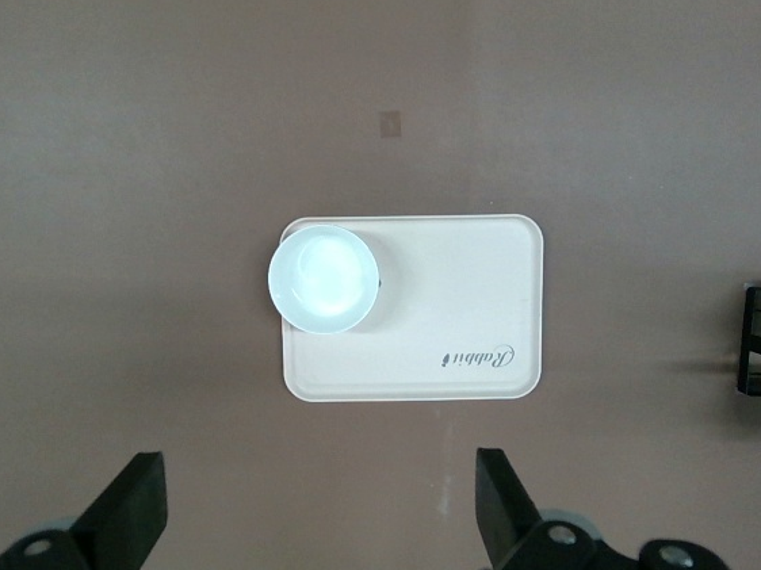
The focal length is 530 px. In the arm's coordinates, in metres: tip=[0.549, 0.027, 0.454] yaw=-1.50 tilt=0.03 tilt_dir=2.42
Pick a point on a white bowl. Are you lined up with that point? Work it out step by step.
White bowl: pixel (322, 272)
Going straight down, the gripper lands at: (356, 274)
Error right in the image ≈ -0.038 m
Error up in the image ≈ 0.003 m
Image right, in the arm's axes = (cos(yaw), sin(yaw)) = (cos(-1.50), sin(-1.50)) = (0.071, -0.997)
Image up, in the arm's axes = (-sin(yaw), cos(yaw)) = (0.997, 0.071)
Move = error right * image right + error up * image up = -0.038 * (0.071, -0.997) + 0.003 * (0.997, 0.071) = (0.000, 0.038) m
Goal = tip + move = (0.549, 0.027) + (0.000, 0.038) = (0.549, 0.065) m
Length of the move = sqrt(0.000^2 + 0.038^2) = 0.038 m
Lined up (within 0.02 m)? 0.038 >= 0.02, so no
